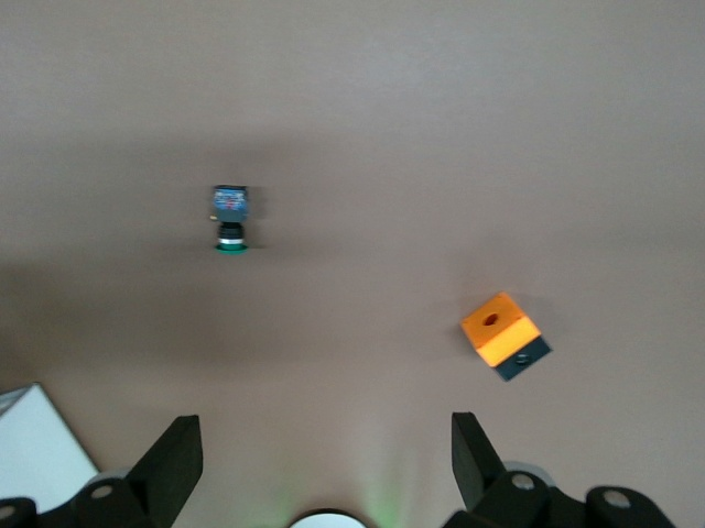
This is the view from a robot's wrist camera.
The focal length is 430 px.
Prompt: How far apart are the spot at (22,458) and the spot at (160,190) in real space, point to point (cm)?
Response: It's about 37.5 cm.

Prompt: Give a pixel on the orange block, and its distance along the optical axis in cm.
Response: (505,337), 51.4 cm

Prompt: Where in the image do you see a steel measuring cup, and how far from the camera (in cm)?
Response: This image doesn't seem to have a steel measuring cup in it.

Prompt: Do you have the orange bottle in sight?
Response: no

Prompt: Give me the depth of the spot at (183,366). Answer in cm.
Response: 59.0 cm, roughly.

